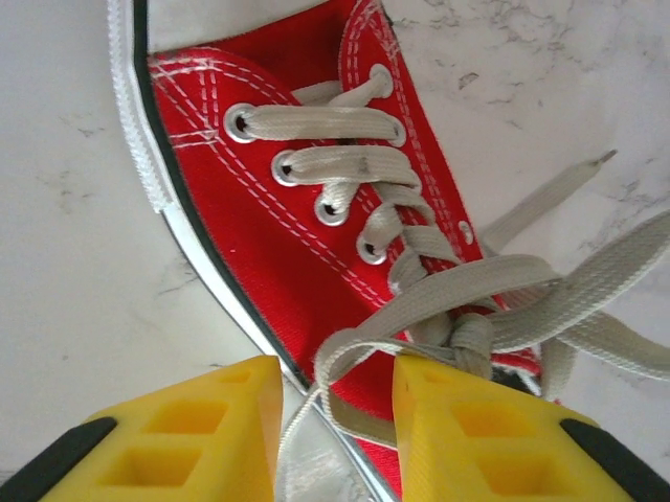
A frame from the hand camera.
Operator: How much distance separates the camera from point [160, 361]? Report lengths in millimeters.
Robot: 126
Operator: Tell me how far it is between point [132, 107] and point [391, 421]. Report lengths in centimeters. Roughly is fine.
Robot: 10
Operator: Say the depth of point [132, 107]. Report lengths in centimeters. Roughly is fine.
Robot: 10
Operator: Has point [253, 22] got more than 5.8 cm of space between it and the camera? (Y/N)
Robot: Y
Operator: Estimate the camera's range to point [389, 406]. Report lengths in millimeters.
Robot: 115
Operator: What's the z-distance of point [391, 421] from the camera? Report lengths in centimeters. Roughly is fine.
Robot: 10
